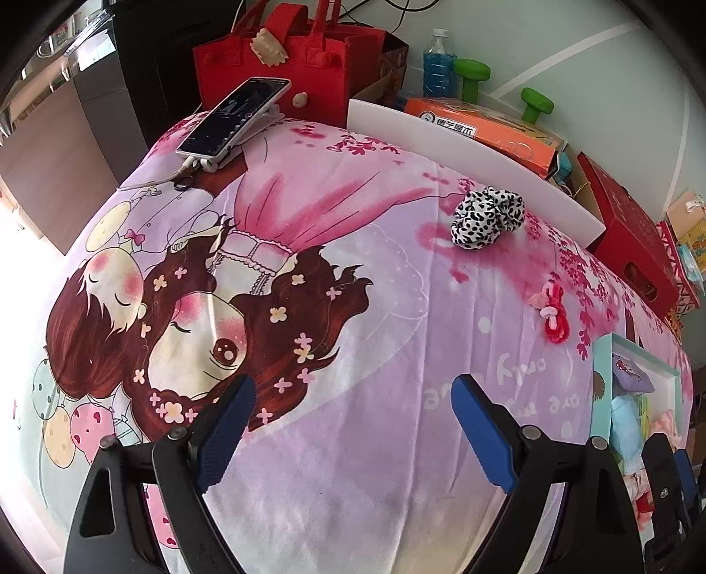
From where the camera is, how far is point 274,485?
0.142 meters

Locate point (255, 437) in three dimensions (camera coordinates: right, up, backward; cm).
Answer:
(-6.3, -8.7, -15.4)

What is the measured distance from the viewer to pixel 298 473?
0.147m

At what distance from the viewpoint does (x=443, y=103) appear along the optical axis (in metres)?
0.324

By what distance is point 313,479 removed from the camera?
146 millimetres

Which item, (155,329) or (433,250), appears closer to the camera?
(155,329)

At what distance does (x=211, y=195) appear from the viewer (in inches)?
9.08

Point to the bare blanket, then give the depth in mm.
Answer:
[375, 463], 155 mm

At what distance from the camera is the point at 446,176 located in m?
0.285

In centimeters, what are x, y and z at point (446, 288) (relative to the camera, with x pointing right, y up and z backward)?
(7.9, 1.3, -21.7)

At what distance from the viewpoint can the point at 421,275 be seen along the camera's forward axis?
0.720 ft

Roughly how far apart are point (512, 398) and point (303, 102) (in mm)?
450

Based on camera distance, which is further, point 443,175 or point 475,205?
point 443,175

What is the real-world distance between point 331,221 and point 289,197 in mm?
51

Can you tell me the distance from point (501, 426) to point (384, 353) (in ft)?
0.384

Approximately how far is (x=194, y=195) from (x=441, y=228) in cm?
25.1

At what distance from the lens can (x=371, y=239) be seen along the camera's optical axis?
23.0 centimetres

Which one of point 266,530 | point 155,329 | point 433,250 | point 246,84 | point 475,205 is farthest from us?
point 246,84
